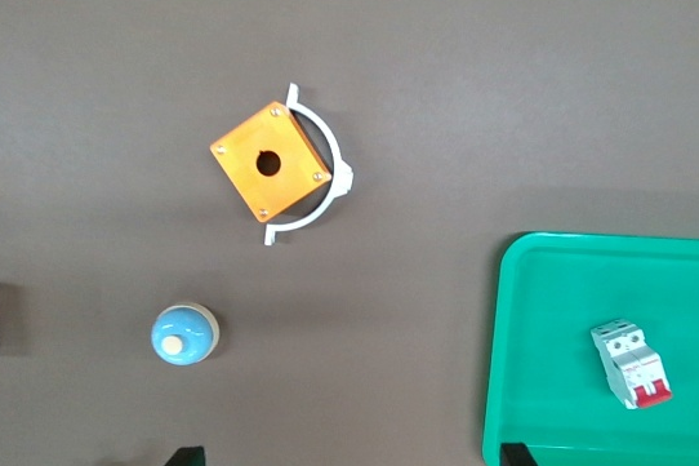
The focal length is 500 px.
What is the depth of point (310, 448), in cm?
55.5
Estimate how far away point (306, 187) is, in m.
0.432
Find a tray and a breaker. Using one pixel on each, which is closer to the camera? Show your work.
Tray: pixel (512, 347), depth ≈ 52.2 cm
Breaker: pixel (632, 363), depth ≈ 45.4 cm
Comparison: 45.4 < 52.2
Closer to the camera: breaker
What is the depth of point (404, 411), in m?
0.541
